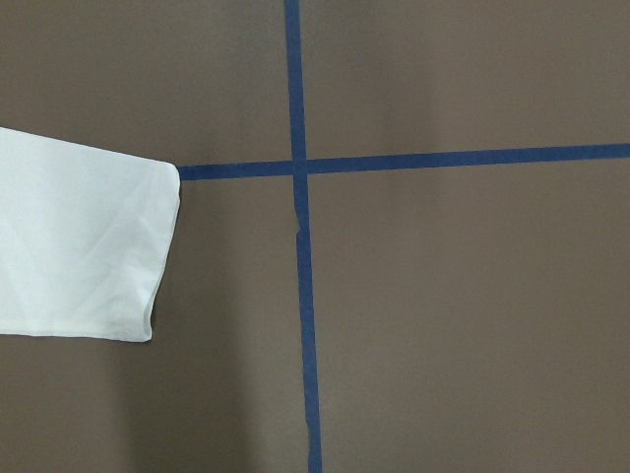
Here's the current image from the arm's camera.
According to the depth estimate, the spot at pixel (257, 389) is 32.3 cm from the camera.
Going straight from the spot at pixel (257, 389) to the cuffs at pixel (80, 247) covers 15.8 cm.
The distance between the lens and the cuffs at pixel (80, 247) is 31.4 cm.
